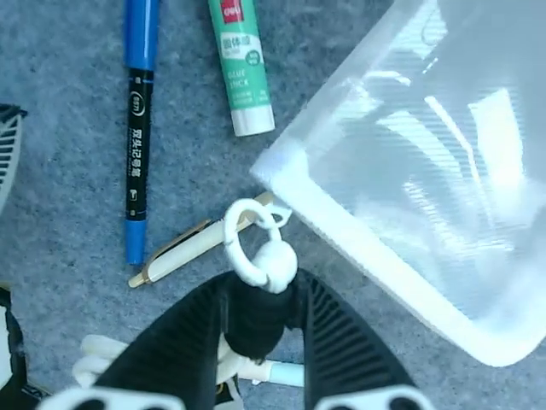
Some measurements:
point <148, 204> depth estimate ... 206 millimetres
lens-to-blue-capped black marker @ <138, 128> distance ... 184 millimetres
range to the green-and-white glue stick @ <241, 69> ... 172 millimetres
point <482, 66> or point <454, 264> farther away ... Point <454, 264>
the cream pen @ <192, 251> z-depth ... 205 millimetres
